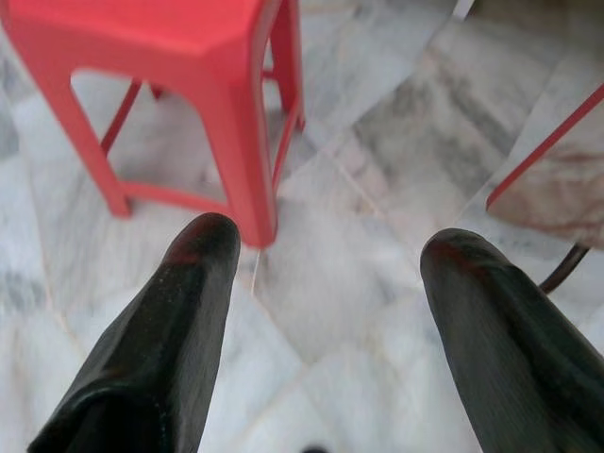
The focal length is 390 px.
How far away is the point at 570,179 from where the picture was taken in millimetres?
446

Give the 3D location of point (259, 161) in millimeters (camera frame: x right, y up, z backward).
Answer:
(-63, 88, -546)

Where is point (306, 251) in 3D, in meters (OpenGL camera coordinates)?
(0.005, -0.055, -0.768)

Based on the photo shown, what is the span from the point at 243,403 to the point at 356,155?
1.818 feet

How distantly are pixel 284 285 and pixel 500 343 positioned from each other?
0.682m

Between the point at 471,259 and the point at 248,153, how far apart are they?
455mm

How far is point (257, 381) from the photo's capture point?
668mm

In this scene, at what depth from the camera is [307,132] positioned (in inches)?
34.84

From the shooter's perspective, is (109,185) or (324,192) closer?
(109,185)

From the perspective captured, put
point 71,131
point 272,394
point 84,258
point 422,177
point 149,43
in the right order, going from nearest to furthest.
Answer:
point 149,43 < point 71,131 < point 272,394 < point 84,258 < point 422,177

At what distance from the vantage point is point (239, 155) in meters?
0.506

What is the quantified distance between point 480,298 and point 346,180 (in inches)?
30.60

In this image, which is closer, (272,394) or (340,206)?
(272,394)

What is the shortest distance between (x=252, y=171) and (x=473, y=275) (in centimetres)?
49.0

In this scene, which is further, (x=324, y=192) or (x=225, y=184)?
(x=324, y=192)

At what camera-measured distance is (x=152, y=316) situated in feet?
0.198

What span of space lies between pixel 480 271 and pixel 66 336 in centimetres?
78.2

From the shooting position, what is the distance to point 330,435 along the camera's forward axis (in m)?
0.644

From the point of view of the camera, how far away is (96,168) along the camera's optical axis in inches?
24.60

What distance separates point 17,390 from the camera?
647 millimetres

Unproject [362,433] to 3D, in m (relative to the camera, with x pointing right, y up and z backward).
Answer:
(0.100, -0.356, -0.648)

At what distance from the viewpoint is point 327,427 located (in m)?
0.648

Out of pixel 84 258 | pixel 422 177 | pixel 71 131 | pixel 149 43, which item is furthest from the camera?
pixel 422 177
